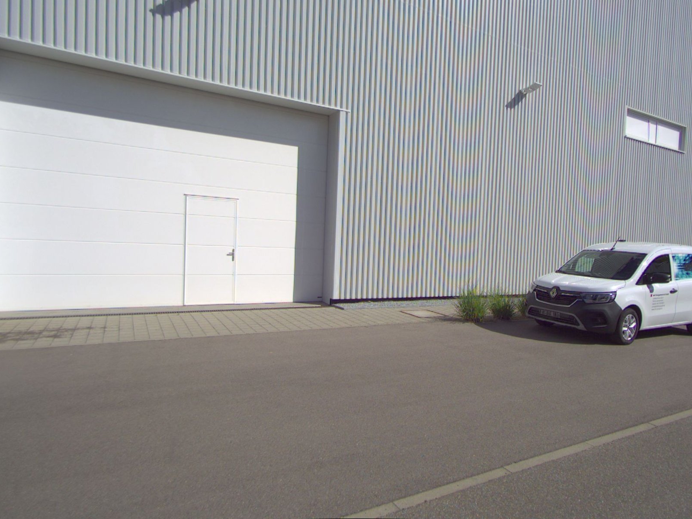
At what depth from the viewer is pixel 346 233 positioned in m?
10.1

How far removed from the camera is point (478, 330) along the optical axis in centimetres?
774

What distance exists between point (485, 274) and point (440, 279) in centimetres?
166

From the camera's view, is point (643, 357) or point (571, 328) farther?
point (571, 328)

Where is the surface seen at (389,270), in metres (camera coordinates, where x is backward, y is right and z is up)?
(-10.76, 1.11, -0.28)

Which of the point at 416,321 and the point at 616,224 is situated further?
the point at 616,224

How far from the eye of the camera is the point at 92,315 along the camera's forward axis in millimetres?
7960

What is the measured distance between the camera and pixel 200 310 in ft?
29.0

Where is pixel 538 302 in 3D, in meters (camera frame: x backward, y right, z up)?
(-7.90, 3.62, -0.77)

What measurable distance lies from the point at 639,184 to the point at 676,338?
10428mm

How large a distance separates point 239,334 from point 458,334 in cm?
370

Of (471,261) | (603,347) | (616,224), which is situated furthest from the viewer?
(616,224)

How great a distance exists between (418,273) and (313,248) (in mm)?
2888

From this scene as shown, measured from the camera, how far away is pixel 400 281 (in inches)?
430

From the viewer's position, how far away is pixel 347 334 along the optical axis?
7.09 metres

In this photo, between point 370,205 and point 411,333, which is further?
point 370,205

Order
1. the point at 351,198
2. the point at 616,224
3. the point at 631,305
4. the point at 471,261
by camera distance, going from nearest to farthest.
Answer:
1. the point at 631,305
2. the point at 351,198
3. the point at 471,261
4. the point at 616,224

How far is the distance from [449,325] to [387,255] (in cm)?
312

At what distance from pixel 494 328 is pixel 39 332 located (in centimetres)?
739

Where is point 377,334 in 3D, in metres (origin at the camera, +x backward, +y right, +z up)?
(-7.17, 0.53, -1.22)

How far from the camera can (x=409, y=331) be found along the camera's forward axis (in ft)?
24.5

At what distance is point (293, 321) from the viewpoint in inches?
310

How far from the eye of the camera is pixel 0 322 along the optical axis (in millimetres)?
6921
